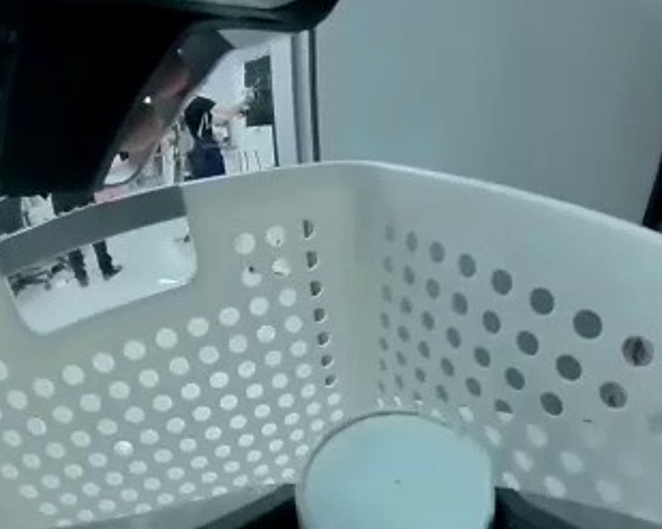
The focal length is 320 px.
Am I right that the pale cup near (395, 495) is closer to the camera than the point at (448, 399), or not? Write 1 for yes and 0 for no. Answer: 1
Am I right that the point at (296, 328) is closer to the camera than the point at (555, 258), or not? Write 1 for yes and 0 for no. Answer: 0
Am I right that the point at (159, 410) is closer to the camera than the point at (549, 290), or not? Write 1 for yes and 0 for no. Answer: 0
Am I right that the point at (504, 234) is closer to the camera than the point at (371, 525), or not? Write 1 for yes and 0 for no. Answer: 0
If you measured straight from the point at (159, 410) to the pale cup near (395, 495) with a ruler, what would you get? A rough figure will do. Answer: 13 centimetres
Distance from the point at (504, 234) to the point at (448, 399)? A rough figure will do. Answer: 8 centimetres
